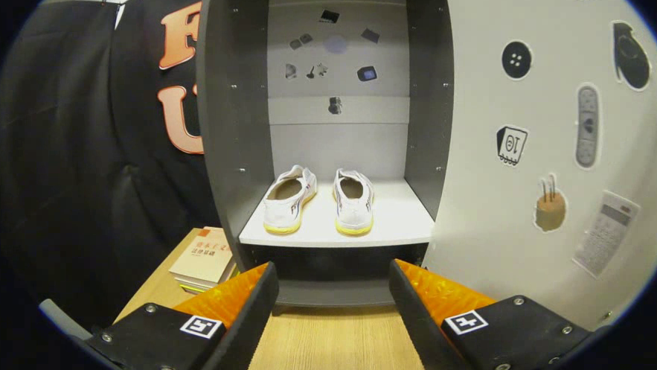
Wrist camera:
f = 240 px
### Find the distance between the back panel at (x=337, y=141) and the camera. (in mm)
Somewhere near 575 millimeters.

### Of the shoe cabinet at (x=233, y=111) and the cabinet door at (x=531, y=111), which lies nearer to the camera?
It looks like the cabinet door is nearer.

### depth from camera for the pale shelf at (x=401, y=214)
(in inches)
Roughly 17.2 inches.

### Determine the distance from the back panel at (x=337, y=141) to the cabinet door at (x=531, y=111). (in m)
Just about 0.461 meters.

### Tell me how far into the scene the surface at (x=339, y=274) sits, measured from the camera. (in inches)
Somewhere near 20.7 inches.

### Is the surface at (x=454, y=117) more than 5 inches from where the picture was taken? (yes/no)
Yes.

